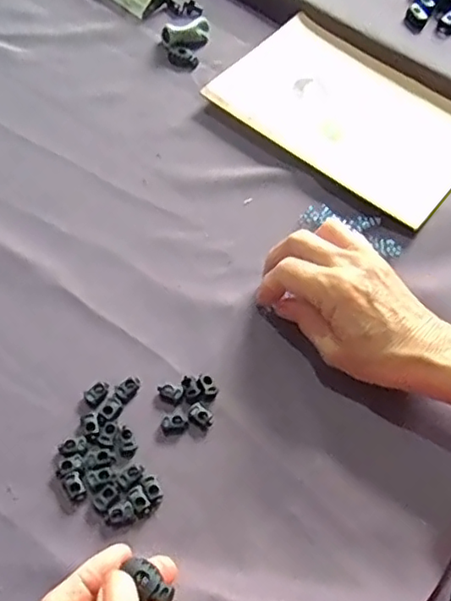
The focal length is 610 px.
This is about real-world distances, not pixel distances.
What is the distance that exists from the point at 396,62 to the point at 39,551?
470 mm

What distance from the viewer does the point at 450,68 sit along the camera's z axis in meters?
0.522

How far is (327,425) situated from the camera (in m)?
0.375

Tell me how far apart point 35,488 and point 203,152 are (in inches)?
10.91

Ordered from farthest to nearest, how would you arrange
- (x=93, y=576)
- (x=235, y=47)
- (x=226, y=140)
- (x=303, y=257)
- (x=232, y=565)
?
(x=235, y=47) > (x=226, y=140) > (x=303, y=257) > (x=232, y=565) > (x=93, y=576)

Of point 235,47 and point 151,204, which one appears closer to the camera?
point 151,204

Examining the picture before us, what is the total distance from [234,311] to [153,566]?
0.166 metres

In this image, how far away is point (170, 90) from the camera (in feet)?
1.704

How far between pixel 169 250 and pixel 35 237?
0.095m

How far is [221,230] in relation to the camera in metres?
0.453

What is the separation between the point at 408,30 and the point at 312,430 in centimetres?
38.5

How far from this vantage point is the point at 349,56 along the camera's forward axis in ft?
1.784

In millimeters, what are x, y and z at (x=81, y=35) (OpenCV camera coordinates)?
(-129, -238, 544)

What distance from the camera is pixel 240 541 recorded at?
1.119 feet

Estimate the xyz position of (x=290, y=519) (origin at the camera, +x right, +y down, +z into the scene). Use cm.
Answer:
(3.7, 12.2, 34.9)

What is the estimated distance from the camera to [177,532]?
34.1cm

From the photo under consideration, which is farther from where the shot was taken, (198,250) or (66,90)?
(66,90)

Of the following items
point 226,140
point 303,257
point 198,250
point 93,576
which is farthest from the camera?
point 226,140

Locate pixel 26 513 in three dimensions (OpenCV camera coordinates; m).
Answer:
(-0.109, 0.116, 0.346)

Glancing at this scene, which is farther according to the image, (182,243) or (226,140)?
(226,140)

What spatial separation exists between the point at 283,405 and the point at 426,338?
0.314 ft

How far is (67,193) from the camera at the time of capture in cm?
45.6

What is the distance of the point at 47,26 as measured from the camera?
21.47 inches
